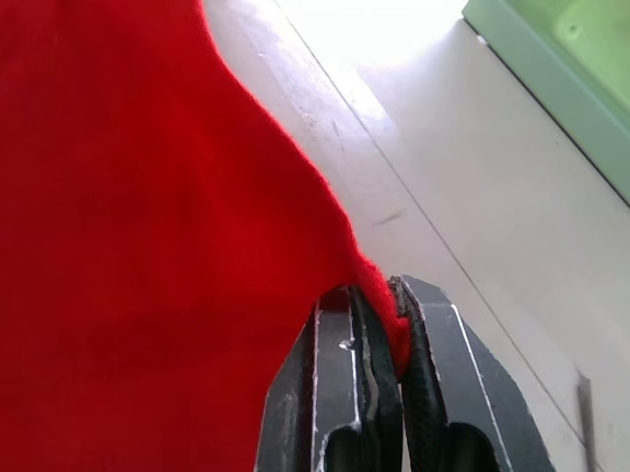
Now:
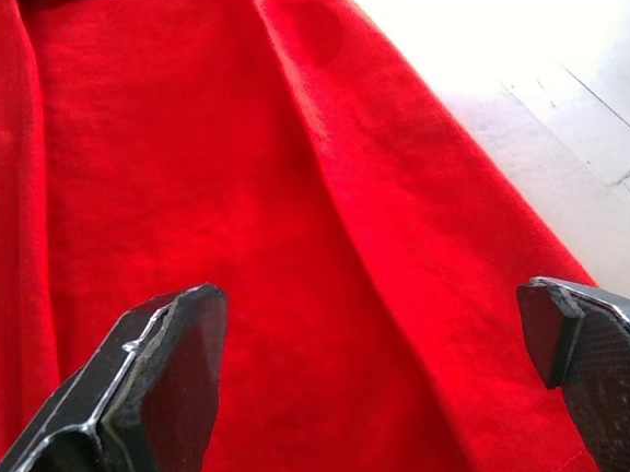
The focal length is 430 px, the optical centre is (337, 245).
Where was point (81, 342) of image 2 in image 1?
out of view
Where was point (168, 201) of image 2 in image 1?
out of view
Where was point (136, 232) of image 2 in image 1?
out of view
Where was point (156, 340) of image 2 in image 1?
on the gripper
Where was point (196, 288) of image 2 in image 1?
on the gripper
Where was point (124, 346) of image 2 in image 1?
on the gripper
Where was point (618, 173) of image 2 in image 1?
[384, 214]
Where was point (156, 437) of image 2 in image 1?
on the gripper
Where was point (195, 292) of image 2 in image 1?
on the gripper
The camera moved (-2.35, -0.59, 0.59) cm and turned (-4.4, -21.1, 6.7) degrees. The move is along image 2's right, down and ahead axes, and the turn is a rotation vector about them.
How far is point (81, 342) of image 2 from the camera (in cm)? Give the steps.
Same point in image 1: out of view, so can't triangulate
Estimated depth ≈ 12.1 cm
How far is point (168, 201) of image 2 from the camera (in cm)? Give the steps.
Same point in image 1: out of view, so can't triangulate
Estimated depth ≈ 14.7 cm
